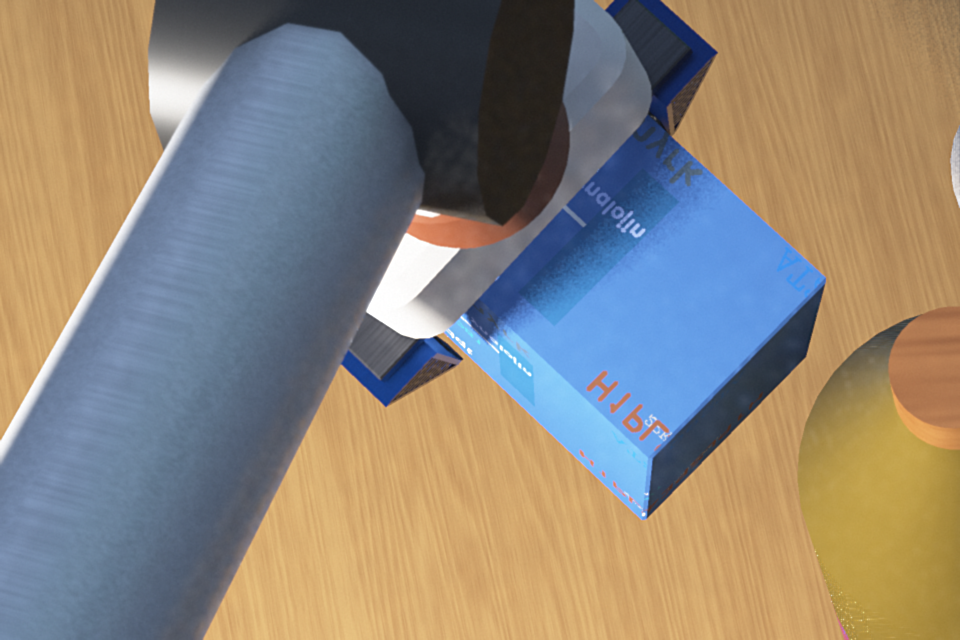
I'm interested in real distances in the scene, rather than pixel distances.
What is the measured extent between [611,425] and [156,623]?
0.323 metres

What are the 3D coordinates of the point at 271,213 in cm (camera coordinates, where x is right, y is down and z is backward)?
(-3.6, -1.8, -59.3)

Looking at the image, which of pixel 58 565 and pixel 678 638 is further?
pixel 678 638

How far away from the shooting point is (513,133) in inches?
25.02

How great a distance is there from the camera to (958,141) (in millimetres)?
1109

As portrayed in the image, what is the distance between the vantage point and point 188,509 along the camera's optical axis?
56.3 centimetres

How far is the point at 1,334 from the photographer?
1199 mm

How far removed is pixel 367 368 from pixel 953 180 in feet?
1.138

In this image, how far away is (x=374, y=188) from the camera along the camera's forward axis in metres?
0.607

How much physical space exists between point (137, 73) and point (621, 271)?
393 mm

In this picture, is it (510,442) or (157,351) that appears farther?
(510,442)

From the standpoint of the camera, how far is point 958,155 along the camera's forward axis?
110.7 cm

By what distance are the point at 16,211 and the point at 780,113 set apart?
268 mm

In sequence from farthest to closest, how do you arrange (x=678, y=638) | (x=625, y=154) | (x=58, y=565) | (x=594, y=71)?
(x=678, y=638) > (x=625, y=154) > (x=594, y=71) > (x=58, y=565)

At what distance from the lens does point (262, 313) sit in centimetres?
58.3

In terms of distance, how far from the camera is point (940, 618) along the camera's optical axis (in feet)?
2.821

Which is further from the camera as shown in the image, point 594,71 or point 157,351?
point 594,71

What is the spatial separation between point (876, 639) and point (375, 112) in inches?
13.22

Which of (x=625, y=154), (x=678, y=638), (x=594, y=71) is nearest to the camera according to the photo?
(x=594, y=71)

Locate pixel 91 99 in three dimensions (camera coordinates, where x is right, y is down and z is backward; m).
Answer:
(-0.137, -0.078, -1.224)

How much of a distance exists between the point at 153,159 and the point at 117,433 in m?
0.655

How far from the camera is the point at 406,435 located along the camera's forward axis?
1.159m

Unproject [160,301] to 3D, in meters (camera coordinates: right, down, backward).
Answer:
(-0.053, -0.003, -0.581)
